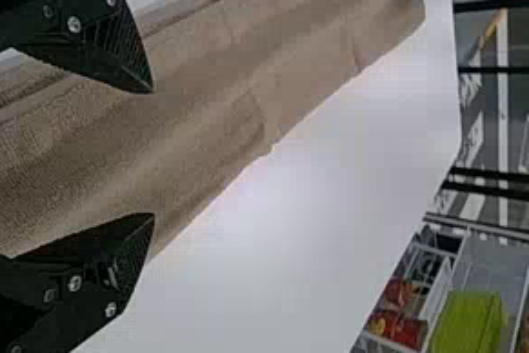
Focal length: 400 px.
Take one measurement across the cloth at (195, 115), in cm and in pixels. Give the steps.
Physical span: about 15.3 cm
Edge pixels: (153, 11), (224, 187)
Apparent span = sqrt((224 - 153)^2 + (187 - 11)^2) = 190 px
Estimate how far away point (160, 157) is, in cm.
29.9
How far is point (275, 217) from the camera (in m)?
0.452
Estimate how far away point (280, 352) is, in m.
0.478
